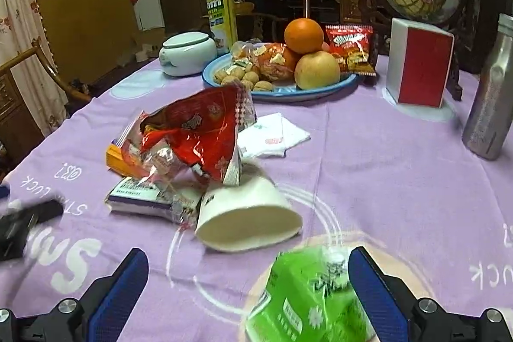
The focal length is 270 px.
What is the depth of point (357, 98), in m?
0.419
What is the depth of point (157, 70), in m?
0.634
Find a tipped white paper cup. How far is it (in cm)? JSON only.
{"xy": [248, 217], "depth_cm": 20.8}
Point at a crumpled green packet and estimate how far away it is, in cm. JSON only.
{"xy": [308, 320], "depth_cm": 12.8}
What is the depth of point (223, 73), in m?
0.479
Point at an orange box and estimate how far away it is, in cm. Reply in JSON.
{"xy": [114, 158], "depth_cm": 31.4}
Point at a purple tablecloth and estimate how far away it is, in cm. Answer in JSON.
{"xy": [399, 186], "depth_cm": 25.9}
